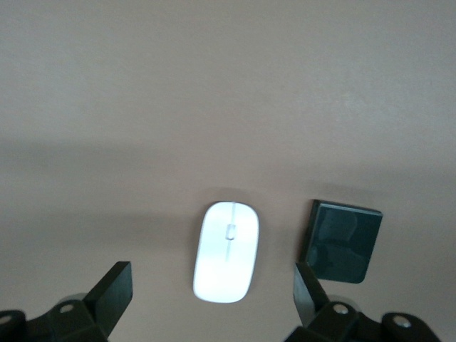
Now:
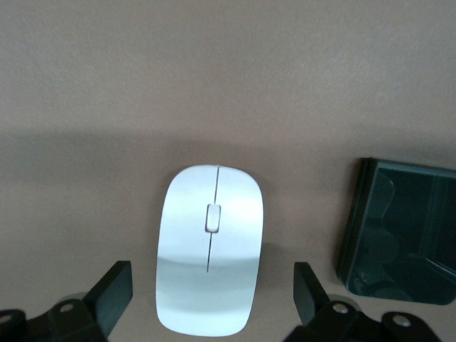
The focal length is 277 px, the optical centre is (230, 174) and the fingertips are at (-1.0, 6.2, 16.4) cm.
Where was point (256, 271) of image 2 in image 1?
[254, 262]
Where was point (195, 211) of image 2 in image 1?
[221, 227]
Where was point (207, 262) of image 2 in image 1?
[226, 256]
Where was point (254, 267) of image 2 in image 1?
[253, 260]
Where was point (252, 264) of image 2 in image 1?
[252, 258]
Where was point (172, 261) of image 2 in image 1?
[206, 255]
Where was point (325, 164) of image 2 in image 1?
[292, 202]
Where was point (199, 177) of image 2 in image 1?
[223, 209]
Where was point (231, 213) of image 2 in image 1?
[241, 229]
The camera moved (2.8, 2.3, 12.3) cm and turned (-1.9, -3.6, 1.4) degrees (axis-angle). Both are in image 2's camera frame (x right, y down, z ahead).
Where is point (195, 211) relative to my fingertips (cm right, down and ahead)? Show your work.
Same point in image 1: (221, 227)
Lens distortion: small
Corrected for the turn = (221, 227) rotated by (1.9, 3.6, -1.4) degrees = (240, 218)
Parallax in x = 240 - 195 = 45 px
Pixels from centre = 240 - 230 = 10 px
Depth = (focal length × move right - pixels from centre × move ahead) / parallax = (277 × 2.8 - 10 × 12.3) / 45 = (775.6 - 123) / 45 = 652.6 / 45 = 14.5 cm
Right of the camera = (x - centre x) × depth / focal length = (195 - 230) × 14.5 / 277 = -1.8 cm
Down from the camera = (y - centre y) × depth / focal length = (211 - 174) × 14.5 / 277 = 1.9 cm
Offset = (right, down, depth) - fingertips = (-1.8, 1.9, 14.5) - (-1.0, 6.2, 16.4) = (-0.8, -4.3, -1.9) cm
Between the fingers? no
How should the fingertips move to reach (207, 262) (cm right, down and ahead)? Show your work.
Same point in image 1: (226, 256)
Lens distortion: small
Corrected for the turn = (226, 256) rotated by (1.9, 3.6, -1.4) degrees = (245, 246)
Parallax in x = 245 - 207 = 38 px
Pixels from centre = 245 - 230 = 15 px
Depth = (focal length × move right - pixels from centre × move ahead) / parallax = (277 × 2.8 - 15 × 12.3) / 38 = (775.6 - 184.5) / 38 = 591.1 / 38 = 15.6 cm
Right of the camera = (x - centre x) × depth / focal length = (207 - 230) × 15.6 / 277 = -1.3 cm
Down from the camera = (y - centre y) × depth / focal length = (262 - 174) × 15.6 / 277 = 5.0 cm
Offset = (right, down, depth) - fingertips = (-1.3, 5.0, 15.6) - (-1.0, 6.2, 16.4) = (-0.3, -1.2, -0.8) cm
Between the fingers? maybe
